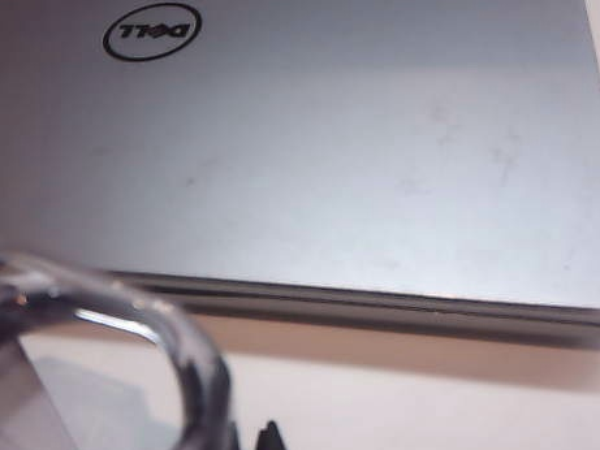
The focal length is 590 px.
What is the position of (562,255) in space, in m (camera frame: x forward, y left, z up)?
(0.148, -0.065, -0.008)

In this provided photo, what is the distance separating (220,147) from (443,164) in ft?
0.227

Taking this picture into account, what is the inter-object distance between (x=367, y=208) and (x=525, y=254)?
1.67 inches

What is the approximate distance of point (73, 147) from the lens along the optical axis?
197 millimetres

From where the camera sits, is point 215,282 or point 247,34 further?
point 247,34

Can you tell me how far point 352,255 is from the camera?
0.512 feet

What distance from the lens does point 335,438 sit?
5.76 inches

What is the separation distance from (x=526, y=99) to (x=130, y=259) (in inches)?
5.05

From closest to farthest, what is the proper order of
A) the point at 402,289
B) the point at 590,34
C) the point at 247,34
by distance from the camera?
the point at 402,289 → the point at 590,34 → the point at 247,34

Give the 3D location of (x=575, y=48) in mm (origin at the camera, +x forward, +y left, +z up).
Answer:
(195, -91, 58)

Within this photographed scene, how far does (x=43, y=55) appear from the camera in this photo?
23.5cm

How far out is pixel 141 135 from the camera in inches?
7.74

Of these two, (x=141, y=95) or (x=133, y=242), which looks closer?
(x=133, y=242)

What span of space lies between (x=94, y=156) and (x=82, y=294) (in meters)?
0.047

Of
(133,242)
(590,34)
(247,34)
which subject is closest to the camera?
(133,242)

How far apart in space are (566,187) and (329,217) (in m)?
0.064

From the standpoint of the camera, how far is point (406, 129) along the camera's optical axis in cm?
18.2

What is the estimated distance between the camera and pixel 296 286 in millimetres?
153

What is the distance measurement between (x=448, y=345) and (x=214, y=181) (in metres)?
0.082

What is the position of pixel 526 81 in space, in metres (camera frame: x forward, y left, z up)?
(0.189, -0.072, 0.046)

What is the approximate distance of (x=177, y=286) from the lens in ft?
0.530

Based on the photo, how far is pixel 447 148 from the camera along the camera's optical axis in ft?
0.574
